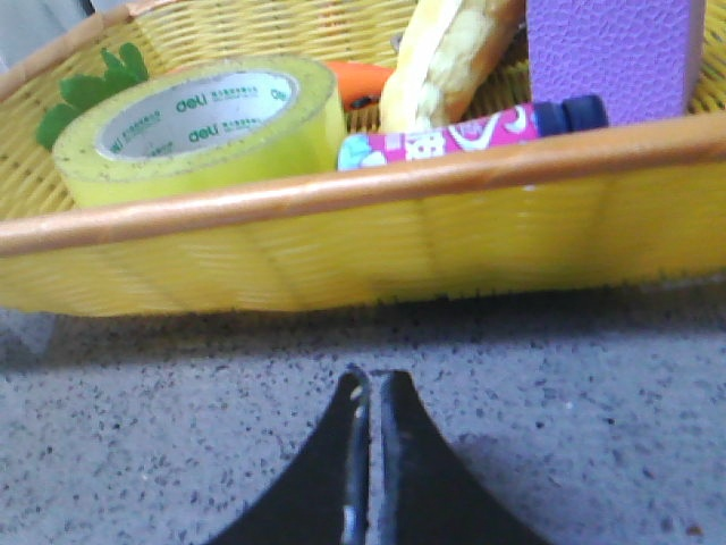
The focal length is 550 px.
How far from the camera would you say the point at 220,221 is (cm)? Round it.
13 centimetres
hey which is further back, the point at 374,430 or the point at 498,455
the point at 498,455
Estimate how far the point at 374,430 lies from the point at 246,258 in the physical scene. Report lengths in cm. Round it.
8 centimetres
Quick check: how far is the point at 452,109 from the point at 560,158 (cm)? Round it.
15 centimetres
